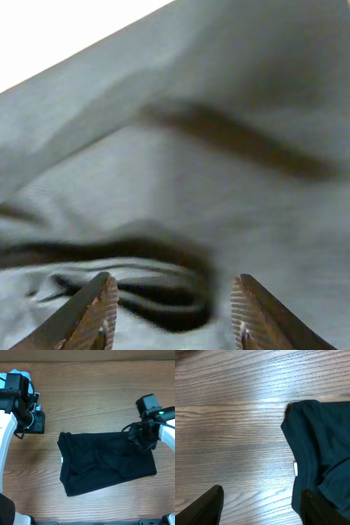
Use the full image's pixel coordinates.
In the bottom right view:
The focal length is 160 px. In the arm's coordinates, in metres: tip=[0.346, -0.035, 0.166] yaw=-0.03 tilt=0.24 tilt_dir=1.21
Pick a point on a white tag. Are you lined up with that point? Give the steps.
White tag: at (295, 468)
Going straight down, the gripper lands at: (254, 434)
Offset right in the picture ≈ 0.075 m
Offset up in the picture ≈ -0.064 m
Picture right, in the arm's axes = (cos(yaw), sin(yaw)) = (cos(-0.03), sin(-0.03)) = (1.000, -0.030)
Picture up, in the arm's axes = (-sin(yaw), cos(yaw)) = (0.030, 1.000)
Move = offset right × picture right + offset up × picture up = 0.075 × (1.000, -0.030) + (-0.064) × (0.030, 1.000) = (0.073, -0.066) m
Target = tip + move = (0.346, -0.035) + (0.073, -0.066) = (0.419, -0.101) m
Distance to move = √(0.073² + (-0.066)²) = 0.098 m
Lined up (within 0.02 m)? 0.098 ≥ 0.02, so no
